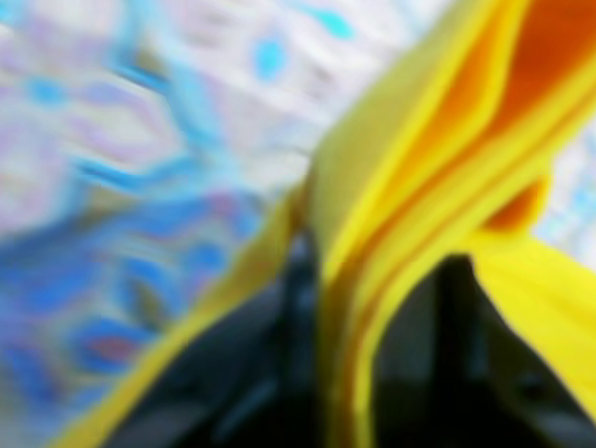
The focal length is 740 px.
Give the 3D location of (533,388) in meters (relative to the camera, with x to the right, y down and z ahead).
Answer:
(0.027, 0.019, 0.081)

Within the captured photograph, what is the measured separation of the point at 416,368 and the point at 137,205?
154 millimetres

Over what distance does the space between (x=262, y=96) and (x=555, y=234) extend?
0.149 m

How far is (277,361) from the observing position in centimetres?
9.2

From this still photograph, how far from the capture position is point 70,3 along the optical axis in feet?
0.772

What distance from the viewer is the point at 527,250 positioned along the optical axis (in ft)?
1.009

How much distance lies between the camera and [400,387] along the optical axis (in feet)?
0.316

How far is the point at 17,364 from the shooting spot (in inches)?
8.28

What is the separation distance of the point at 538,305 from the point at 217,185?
142 millimetres

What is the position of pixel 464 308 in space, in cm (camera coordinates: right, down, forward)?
(2.3, 1.1, 9.8)

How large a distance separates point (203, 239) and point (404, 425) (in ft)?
0.513

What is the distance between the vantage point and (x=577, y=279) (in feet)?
1.048

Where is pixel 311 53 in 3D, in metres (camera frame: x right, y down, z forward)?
(0.006, -0.059, 0.275)

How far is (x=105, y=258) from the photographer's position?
227mm

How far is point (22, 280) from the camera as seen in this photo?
215 mm

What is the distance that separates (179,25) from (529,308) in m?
0.169

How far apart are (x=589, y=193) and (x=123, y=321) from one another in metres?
0.227

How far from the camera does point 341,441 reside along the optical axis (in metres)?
0.094
